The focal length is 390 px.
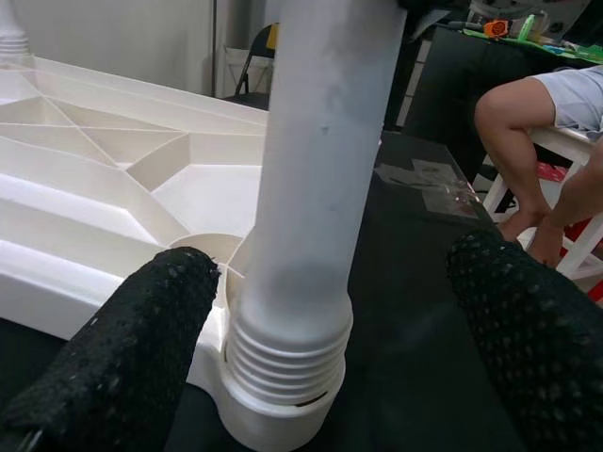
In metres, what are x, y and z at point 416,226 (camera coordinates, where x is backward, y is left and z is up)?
(-0.413, -0.124, 0.000)

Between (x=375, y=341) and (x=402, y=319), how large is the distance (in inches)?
1.38

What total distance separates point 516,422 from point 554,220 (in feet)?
4.073

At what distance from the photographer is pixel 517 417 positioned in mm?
71

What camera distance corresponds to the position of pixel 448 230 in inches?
16.41

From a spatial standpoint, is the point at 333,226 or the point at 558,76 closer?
the point at 333,226

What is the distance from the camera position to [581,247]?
1.072 m

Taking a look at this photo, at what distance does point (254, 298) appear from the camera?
154mm

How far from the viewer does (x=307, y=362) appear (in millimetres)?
155

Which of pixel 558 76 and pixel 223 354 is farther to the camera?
pixel 558 76

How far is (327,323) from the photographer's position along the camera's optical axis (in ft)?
0.504

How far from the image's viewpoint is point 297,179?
4.92 inches

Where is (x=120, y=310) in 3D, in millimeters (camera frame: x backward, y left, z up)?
(-65, 31, -14)

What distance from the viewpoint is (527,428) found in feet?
0.222

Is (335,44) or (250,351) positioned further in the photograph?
(250,351)

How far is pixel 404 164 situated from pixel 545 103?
69.9cm

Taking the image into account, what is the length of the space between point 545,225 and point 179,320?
1298mm
